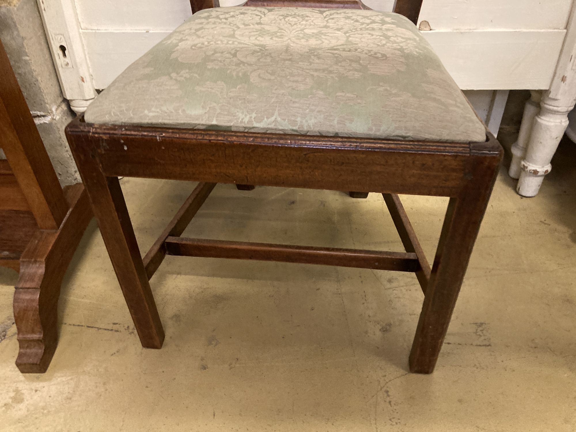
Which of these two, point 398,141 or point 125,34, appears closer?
point 398,141

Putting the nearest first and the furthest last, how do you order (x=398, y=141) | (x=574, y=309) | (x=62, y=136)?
(x=398, y=141) → (x=574, y=309) → (x=62, y=136)

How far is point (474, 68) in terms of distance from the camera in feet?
3.73

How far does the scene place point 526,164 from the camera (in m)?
1.27

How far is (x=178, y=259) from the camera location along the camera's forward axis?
1.14 meters

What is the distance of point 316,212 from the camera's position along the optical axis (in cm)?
129

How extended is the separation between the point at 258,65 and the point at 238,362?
58 cm

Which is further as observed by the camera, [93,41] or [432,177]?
[93,41]

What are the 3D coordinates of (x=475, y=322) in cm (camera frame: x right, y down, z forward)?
(42, 24, 96)

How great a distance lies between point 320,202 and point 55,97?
31.6 inches

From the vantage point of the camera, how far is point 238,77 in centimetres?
64

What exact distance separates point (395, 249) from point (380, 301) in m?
0.18

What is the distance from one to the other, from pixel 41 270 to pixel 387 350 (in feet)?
2.45

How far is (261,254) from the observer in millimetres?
838

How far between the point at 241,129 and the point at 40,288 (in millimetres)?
600

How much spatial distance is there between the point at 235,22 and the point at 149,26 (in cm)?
41

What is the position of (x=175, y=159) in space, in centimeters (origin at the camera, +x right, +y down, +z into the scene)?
(-16, -8, 62)

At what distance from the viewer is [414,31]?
837 millimetres

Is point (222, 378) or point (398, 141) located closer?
point (398, 141)

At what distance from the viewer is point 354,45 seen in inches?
29.0

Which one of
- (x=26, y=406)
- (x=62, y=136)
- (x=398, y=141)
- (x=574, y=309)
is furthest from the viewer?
(x=62, y=136)

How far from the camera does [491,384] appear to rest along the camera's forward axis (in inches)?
33.0

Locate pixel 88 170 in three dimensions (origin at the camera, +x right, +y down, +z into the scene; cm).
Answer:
(-30, -7, 65)
